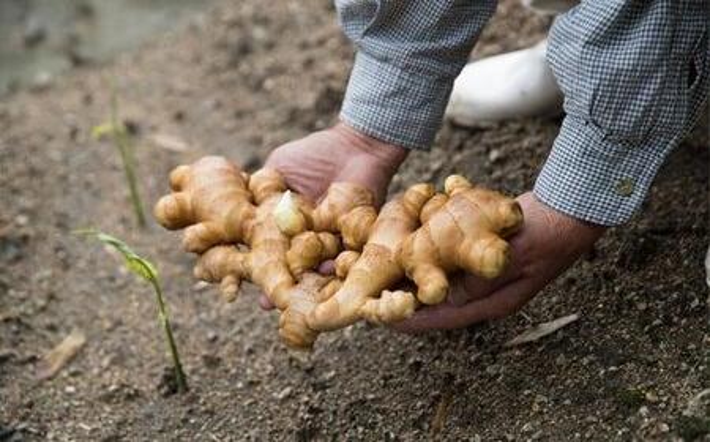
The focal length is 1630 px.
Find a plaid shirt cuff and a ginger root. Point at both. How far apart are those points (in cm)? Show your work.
Plaid shirt cuff: at (597, 174), depth ≈ 123.6 cm
Ginger root: at (322, 232), depth ≈ 130.3 cm
Difference in the image plane ≈ 21.4 cm
Depth difference = 130.3 - 123.6 = 6.7 cm
Total distance = √(difference in the image plane² + depth difference²) = √(21.4² + 6.7²) = 22.4 cm
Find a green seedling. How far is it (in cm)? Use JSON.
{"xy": [155, 283], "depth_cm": 139.9}
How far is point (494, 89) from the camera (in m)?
1.661
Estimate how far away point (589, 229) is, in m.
1.249
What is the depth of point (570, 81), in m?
1.247
